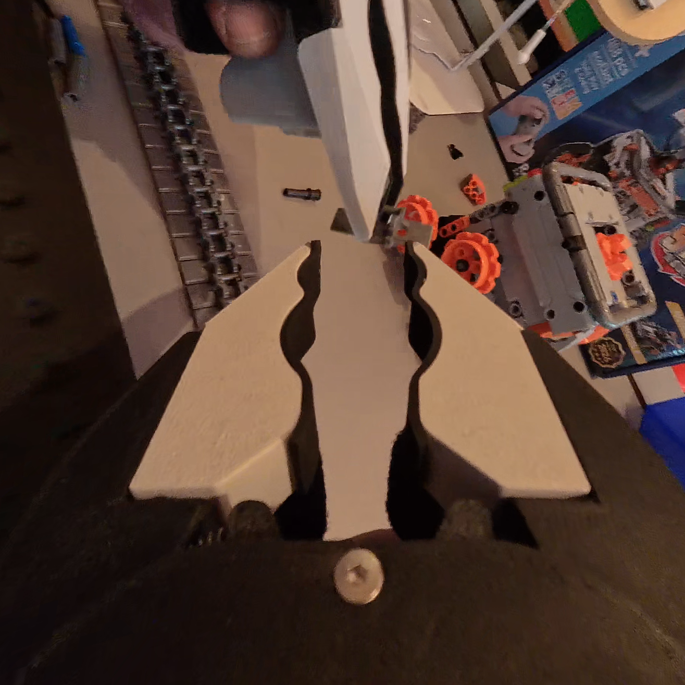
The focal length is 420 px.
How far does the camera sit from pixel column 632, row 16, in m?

Pixel column 632, row 16 sits about 0.28 m away.

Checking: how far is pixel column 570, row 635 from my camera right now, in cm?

About 5 cm from the camera.

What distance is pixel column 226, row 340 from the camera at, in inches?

It's about 4 in away.

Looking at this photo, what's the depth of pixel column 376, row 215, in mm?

Estimated at 143 mm.

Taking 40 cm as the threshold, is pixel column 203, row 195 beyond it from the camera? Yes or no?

no

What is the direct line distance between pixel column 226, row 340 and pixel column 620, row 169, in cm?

About 43 cm apart.

